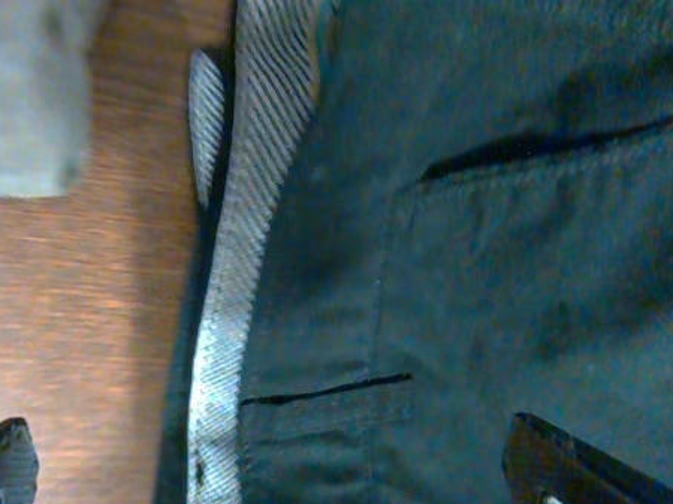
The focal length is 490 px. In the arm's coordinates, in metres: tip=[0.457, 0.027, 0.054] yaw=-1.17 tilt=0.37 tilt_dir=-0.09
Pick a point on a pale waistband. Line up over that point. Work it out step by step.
Pale waistband: pixel (249, 269)
Spot straight below the gripper: (237, 355)
Error right in the image ≈ 0.005 m
Error up in the image ≈ 0.026 m
Image right, in the arm's axes = (cos(yaw), sin(yaw)) = (cos(-1.17), sin(-1.17)) = (0.390, -0.921)
Image up, in the arm's axes = (-sin(yaw), cos(yaw)) = (0.921, 0.390)
Move = error right * image right + error up * image up = 0.005 * (0.390, -0.921) + 0.026 * (0.921, 0.390) = (0.026, 0.006) m
Goal = tip + move = (0.457, 0.027) + (0.026, 0.006) = (0.483, 0.033) m
Distance to move = sqrt(0.026^2 + 0.006^2) = 0.027 m
Lined up already (within 0.02 m)? 0.027 >= 0.02, so no
